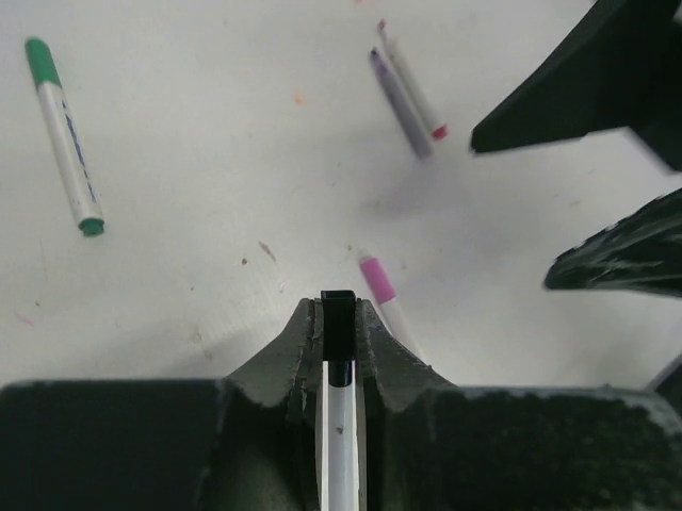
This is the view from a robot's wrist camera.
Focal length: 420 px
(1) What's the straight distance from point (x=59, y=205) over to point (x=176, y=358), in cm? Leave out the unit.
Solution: 10.8
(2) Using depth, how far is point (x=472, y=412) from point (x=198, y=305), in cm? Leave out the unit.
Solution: 23.3
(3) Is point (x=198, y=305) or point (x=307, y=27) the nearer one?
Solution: point (x=198, y=305)
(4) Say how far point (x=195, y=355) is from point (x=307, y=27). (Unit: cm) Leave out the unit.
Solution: 26.0
